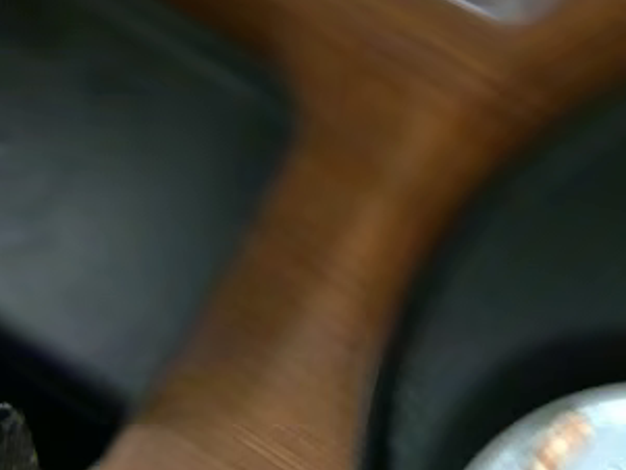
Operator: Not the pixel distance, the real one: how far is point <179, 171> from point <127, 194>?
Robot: 27 mm
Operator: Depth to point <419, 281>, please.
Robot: 293 mm
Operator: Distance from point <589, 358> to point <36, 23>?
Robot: 293 mm
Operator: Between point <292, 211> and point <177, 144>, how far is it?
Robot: 60 mm
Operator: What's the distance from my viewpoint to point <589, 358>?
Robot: 282 mm
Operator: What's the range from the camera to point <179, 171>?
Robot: 311 mm
